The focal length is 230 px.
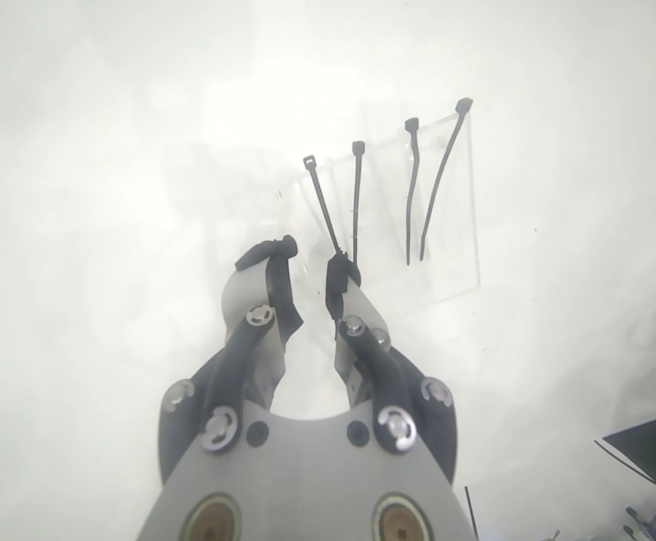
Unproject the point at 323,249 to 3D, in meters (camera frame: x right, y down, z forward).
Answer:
(-0.004, -0.014, 0.160)

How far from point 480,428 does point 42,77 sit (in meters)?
0.447

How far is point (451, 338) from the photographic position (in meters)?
0.215

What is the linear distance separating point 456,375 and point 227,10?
1.017ft

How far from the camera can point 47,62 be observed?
0.326 ft

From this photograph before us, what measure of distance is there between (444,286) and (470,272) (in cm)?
2.2

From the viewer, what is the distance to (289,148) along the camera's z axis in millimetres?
132

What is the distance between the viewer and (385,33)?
12.1 centimetres

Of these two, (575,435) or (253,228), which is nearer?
(253,228)

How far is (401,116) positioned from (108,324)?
231mm

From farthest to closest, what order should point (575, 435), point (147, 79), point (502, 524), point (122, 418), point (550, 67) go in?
1. point (502, 524)
2. point (575, 435)
3. point (122, 418)
4. point (550, 67)
5. point (147, 79)

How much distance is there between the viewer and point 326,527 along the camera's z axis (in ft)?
0.150

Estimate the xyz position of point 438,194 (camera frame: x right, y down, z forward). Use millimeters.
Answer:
(73, -51, 160)

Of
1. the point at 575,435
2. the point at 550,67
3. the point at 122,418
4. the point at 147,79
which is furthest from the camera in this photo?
the point at 575,435

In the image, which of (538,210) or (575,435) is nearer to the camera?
(538,210)

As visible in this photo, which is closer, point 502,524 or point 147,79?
point 147,79

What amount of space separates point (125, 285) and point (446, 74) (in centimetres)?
23.2

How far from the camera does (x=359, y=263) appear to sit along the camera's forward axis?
16.9 cm

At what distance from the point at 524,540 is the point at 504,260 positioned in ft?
1.843

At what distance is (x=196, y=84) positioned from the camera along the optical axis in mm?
113

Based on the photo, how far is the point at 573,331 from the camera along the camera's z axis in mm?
244

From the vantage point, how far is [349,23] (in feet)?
0.382

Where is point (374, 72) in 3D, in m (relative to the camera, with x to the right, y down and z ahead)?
(0.025, -0.108, 0.127)
